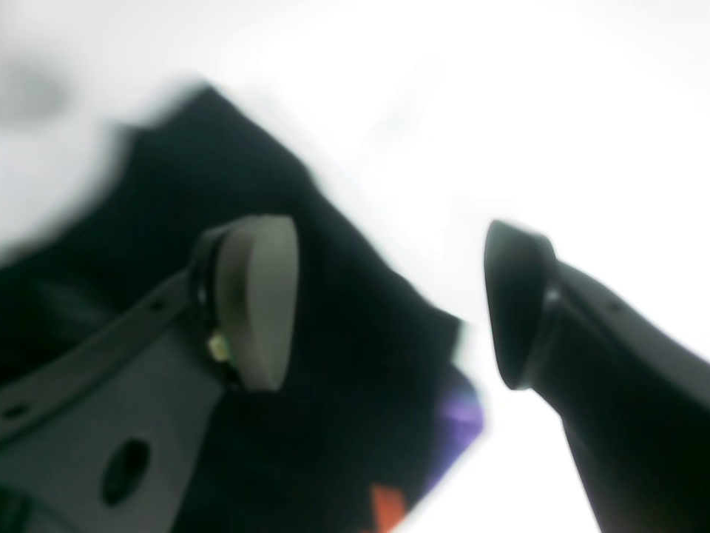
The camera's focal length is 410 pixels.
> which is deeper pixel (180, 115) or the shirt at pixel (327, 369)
pixel (180, 115)
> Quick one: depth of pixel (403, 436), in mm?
237
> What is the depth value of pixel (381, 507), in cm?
22.6
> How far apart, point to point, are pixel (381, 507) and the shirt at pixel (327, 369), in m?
0.082
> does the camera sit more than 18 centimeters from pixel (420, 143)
yes
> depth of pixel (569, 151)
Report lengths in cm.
30.0
